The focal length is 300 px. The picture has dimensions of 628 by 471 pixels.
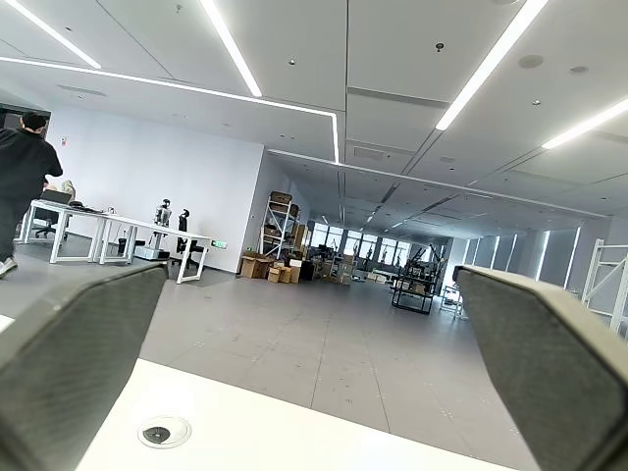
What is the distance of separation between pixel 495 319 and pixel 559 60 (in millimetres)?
2888

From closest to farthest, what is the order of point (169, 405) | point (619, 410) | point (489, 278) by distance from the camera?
point (619, 410) < point (489, 278) < point (169, 405)

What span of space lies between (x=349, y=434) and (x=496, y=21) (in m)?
2.49

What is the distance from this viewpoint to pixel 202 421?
37.8 cm

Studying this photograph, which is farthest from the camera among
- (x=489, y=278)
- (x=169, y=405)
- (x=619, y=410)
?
(x=169, y=405)

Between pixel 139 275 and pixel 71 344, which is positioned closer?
pixel 71 344

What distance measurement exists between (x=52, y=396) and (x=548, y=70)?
3017 millimetres

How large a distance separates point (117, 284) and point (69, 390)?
2.2 cm

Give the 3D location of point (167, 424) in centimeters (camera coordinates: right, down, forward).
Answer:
(-17.5, 20.7, 35.8)

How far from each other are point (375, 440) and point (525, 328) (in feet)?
1.43

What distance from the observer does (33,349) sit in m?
0.05

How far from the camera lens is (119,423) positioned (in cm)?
33.9

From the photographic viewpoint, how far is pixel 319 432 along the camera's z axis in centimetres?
40.9

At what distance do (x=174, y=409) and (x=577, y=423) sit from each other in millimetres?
443

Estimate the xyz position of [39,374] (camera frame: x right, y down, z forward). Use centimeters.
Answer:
(-4.5, 2.0, 4.8)

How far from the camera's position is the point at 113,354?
0.07 metres

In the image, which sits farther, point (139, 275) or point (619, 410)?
point (139, 275)

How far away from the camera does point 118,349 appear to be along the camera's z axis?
0.07 metres

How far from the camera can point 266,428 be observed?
0.39m

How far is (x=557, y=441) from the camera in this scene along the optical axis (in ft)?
0.18

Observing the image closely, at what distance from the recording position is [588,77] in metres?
2.09

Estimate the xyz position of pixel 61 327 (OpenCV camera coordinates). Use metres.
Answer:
(-0.044, 0.013, 0.052)
